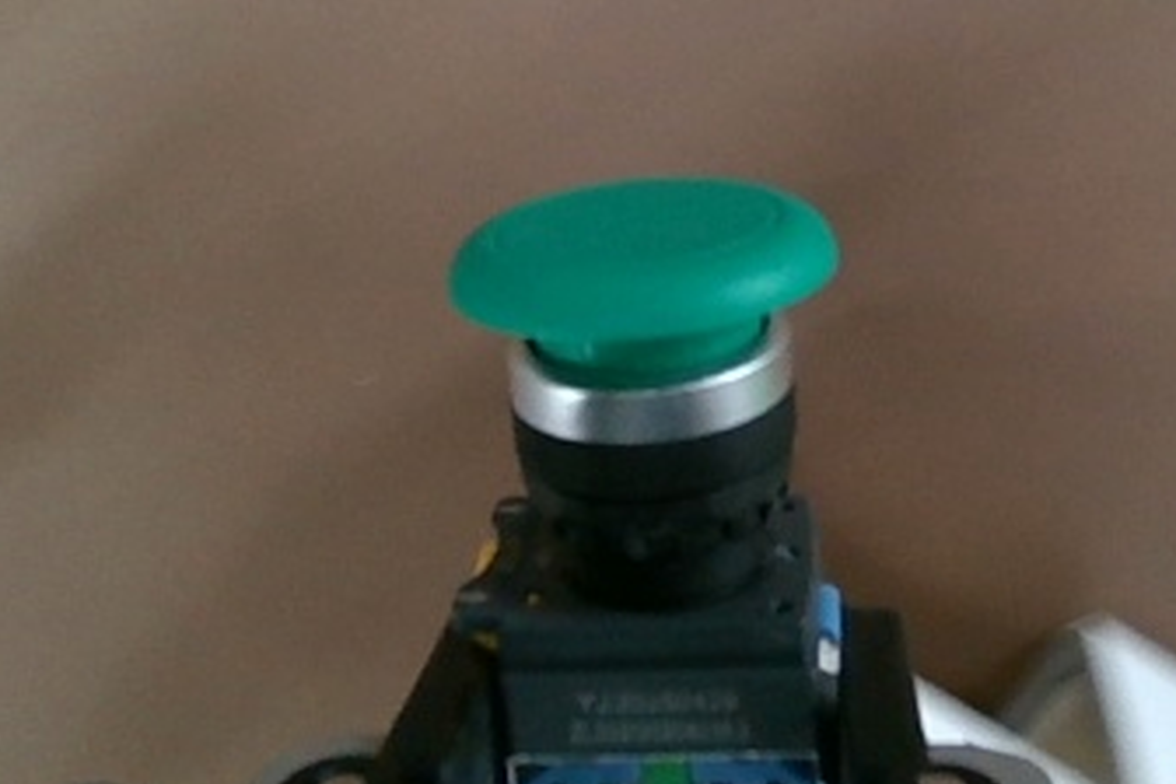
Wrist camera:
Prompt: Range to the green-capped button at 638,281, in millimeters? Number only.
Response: 127

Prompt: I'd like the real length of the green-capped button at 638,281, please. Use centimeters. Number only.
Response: 3.6

